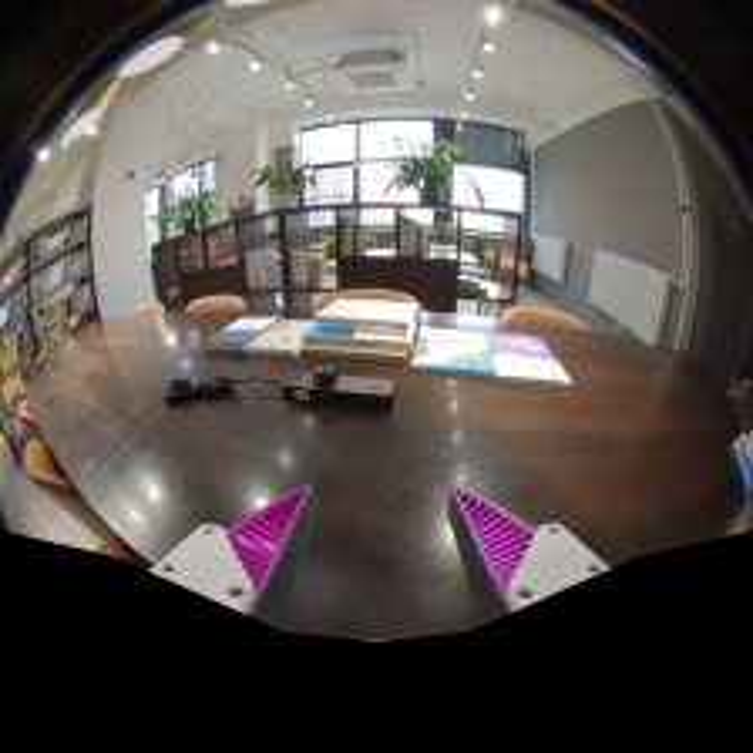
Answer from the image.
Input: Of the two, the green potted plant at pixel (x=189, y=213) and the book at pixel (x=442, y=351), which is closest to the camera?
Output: the book
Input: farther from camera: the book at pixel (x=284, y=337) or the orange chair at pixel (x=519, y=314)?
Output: the orange chair
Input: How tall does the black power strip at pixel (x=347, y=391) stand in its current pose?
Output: about 3.4cm
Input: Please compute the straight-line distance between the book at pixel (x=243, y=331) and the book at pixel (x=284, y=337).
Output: about 15.0cm
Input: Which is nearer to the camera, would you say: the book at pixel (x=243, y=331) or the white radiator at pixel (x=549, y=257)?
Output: the book
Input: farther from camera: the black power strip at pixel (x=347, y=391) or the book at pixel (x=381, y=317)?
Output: the book
